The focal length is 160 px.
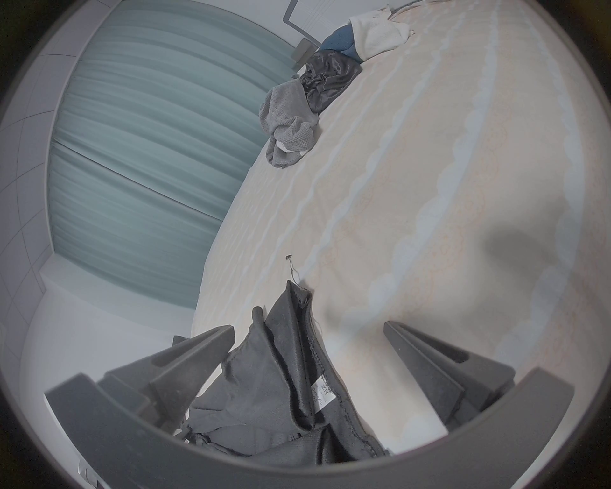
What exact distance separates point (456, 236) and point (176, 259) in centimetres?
216.2

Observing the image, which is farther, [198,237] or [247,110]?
[198,237]

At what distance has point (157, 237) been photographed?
4.477 feet

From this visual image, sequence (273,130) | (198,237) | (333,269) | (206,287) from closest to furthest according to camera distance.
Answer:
1. (333,269)
2. (273,130)
3. (206,287)
4. (198,237)

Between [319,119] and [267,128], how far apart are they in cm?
12.2

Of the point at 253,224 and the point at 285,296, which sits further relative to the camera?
the point at 253,224

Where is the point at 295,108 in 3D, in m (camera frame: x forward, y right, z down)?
(0.282, -0.020, -0.285)

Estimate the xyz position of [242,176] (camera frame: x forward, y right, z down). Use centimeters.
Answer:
(134.5, -55.7, -60.6)

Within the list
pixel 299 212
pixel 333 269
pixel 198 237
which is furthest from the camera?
pixel 198 237

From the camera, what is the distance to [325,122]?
273 millimetres

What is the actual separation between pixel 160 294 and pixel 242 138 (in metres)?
2.210

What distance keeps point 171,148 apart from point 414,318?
1.708m

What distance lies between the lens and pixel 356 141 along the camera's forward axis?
0.555 feet

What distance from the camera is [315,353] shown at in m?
0.113

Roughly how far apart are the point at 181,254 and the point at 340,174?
199.6 cm

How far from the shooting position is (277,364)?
0.127 meters

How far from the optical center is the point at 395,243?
3.91 inches

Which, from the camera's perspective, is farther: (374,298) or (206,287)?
(206,287)

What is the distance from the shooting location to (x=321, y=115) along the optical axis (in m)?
0.306

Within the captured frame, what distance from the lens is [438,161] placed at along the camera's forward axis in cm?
8.7

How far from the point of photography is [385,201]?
116 millimetres

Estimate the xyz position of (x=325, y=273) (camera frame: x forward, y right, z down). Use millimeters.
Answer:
(141, 17, 25)

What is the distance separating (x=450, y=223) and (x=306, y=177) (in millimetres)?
204
